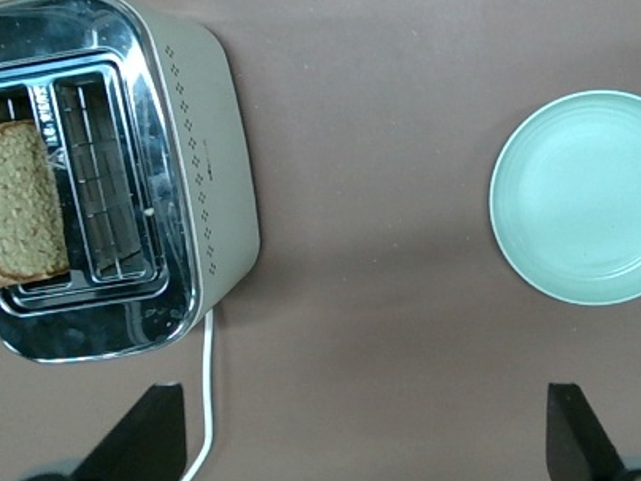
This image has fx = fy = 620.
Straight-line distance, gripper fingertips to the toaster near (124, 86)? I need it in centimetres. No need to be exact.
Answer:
32
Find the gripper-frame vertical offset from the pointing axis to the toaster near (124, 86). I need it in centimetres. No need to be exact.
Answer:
up by 9
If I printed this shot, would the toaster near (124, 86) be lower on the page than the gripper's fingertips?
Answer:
no
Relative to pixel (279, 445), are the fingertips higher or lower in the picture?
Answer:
higher
